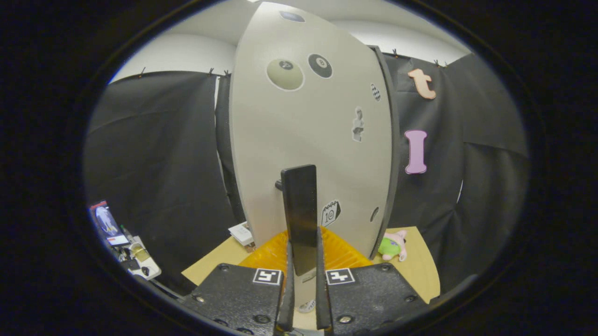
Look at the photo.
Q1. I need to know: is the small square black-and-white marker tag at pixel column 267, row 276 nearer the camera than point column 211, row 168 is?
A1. Yes.

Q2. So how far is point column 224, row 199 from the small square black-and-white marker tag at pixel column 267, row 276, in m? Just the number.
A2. 1.137

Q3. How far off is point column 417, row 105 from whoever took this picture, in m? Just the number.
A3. 0.599

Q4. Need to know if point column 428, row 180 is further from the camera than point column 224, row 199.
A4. No.

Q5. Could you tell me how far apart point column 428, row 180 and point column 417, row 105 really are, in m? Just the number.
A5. 0.529

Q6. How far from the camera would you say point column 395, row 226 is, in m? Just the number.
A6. 0.843

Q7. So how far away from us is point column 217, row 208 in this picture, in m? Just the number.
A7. 0.964

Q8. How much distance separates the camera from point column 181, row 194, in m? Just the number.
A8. 0.758

